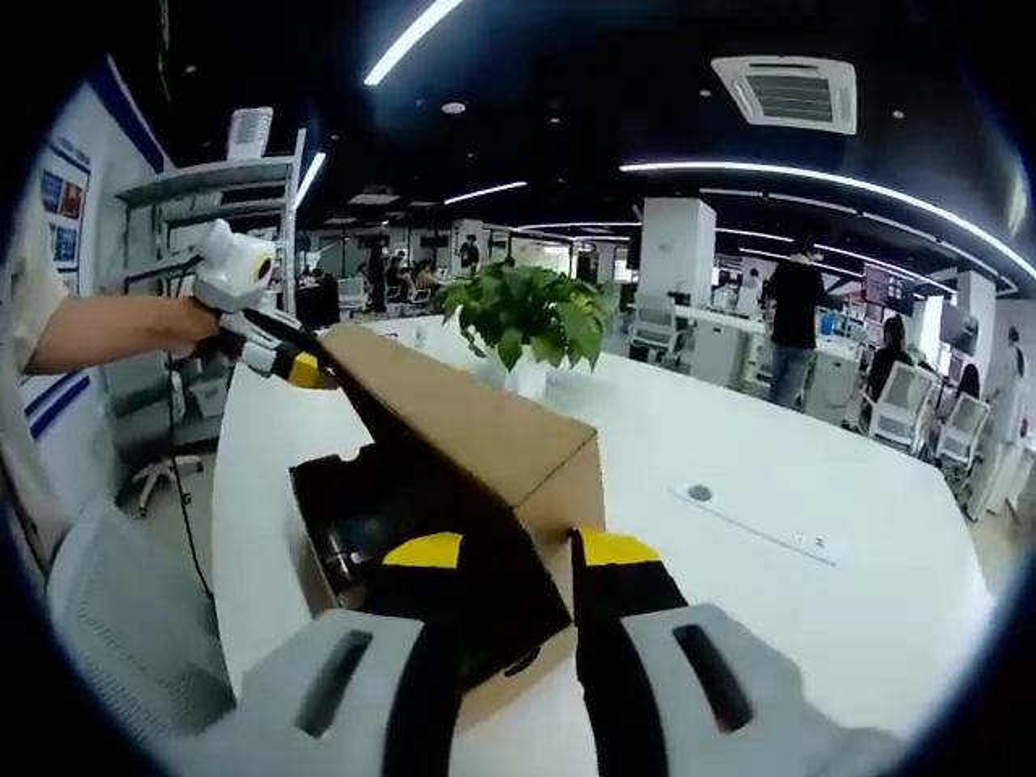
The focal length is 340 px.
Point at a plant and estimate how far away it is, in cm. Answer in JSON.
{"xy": [541, 308], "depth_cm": 65.5}
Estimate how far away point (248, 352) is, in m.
0.21
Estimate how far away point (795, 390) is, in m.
2.03
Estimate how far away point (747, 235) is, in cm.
491.0
